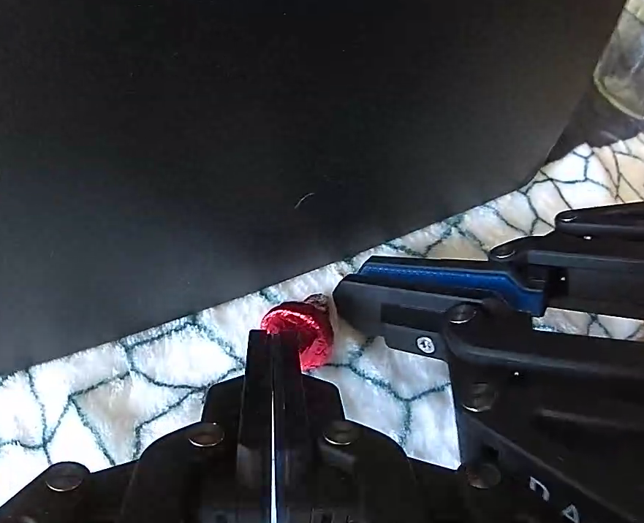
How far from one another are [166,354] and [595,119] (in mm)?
261

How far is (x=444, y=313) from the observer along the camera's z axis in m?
0.099

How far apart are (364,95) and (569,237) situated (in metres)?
0.065

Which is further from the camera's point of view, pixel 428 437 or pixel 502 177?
pixel 502 177

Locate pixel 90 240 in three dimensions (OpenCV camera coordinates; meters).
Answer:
(-0.048, -0.004, 0.085)

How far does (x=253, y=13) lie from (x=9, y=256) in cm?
6.6

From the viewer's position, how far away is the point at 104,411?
0.368ft

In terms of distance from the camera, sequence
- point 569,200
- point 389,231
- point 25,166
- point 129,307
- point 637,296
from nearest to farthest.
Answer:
point 25,166, point 637,296, point 129,307, point 389,231, point 569,200

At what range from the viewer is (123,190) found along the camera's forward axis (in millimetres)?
79

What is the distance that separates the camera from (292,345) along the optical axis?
106 millimetres

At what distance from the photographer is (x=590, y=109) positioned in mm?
234

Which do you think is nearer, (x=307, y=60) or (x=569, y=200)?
(x=307, y=60)

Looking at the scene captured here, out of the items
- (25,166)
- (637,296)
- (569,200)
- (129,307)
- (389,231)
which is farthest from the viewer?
(569,200)

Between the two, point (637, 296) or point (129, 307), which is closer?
point (637, 296)

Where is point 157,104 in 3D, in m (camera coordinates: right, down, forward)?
(-0.027, -0.026, 0.068)

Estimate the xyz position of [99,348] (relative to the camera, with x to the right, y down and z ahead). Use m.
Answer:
(-0.066, 0.027, 0.122)

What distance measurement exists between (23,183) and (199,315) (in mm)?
76

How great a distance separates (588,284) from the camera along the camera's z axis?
100 millimetres

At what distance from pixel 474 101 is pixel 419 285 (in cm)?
5.4

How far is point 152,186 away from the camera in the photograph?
8.3 cm

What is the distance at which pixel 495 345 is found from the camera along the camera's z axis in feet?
0.273

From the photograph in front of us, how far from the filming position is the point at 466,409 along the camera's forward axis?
6.9 cm

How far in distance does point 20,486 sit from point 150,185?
9.5 cm
